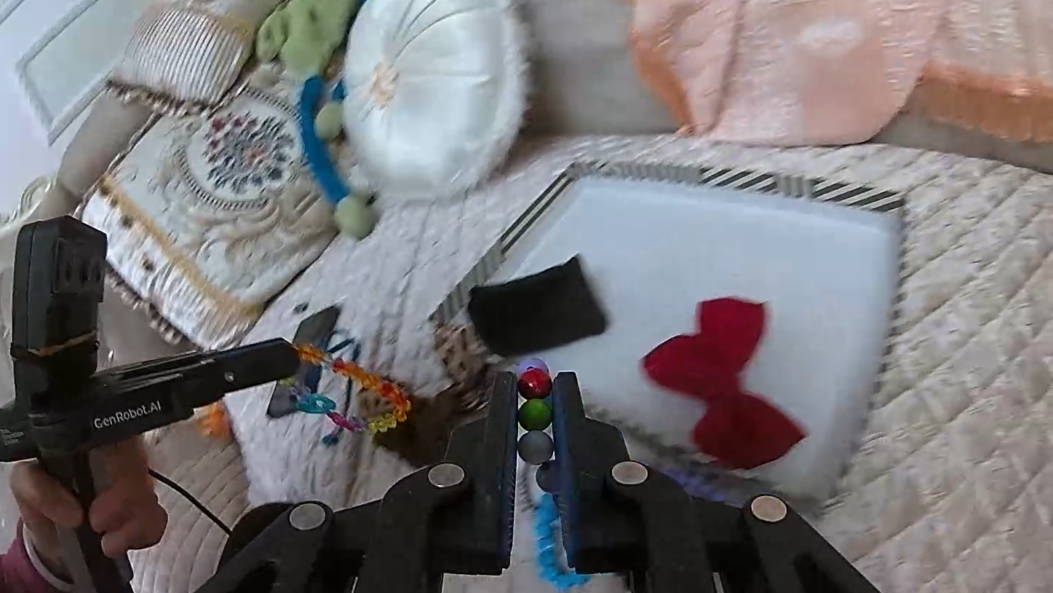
1. To make space for a caption beside the red bow at pixel (740, 430), away from the black pouch at pixel (550, 309), should the image be padded on the right or left edge?
Right.
2. Suppose the red bow at pixel (740, 430) and the black pouch at pixel (550, 309) swapped spots. In the image, which side of the black pouch at pixel (550, 309) would the red bow at pixel (740, 430) then be on: right or left?
Left.
3. If a second camera were placed far out along the first camera's view direction, facing back at it, which object would it see as more distant, the black pouch at pixel (550, 309) or the red bow at pixel (740, 430)?
The red bow.
4. Would it be a mistake to say the black pouch at pixel (550, 309) is bigger than the white round cushion at pixel (433, 72)?
Yes.
5. If someone subtracted the length of the black pouch at pixel (550, 309) from the length of the white round cushion at pixel (433, 72) and got a negative number, did they make an error?
Yes.
